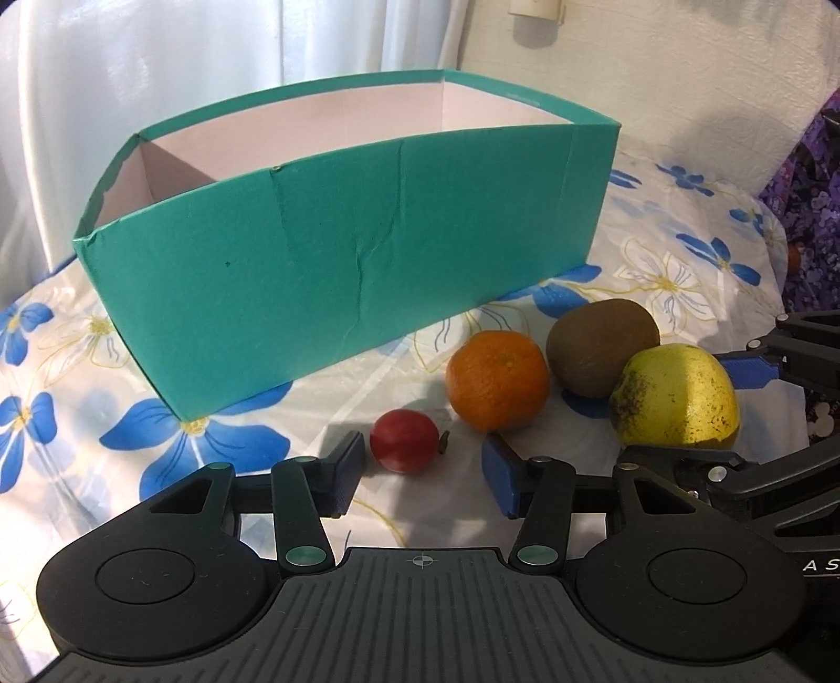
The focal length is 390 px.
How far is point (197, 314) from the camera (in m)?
0.135
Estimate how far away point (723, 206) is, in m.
0.401
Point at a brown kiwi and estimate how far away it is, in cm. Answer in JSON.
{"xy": [601, 344], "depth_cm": 16.4}
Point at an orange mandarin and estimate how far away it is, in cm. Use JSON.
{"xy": [497, 380], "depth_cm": 15.3}
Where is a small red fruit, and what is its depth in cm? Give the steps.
Pixel: (405, 440)
Endpoints: (369, 441), (440, 441)
Apparent span = 440 - 369 = 71 px
True span ≈ 2.8 cm
Distance from the camera = focal length * true span / apparent span = 390 * 2.8 / 71 = 15.4 cm
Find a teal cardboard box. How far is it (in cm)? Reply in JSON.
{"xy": [342, 252], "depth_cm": 15.2}
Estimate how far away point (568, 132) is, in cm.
17.0
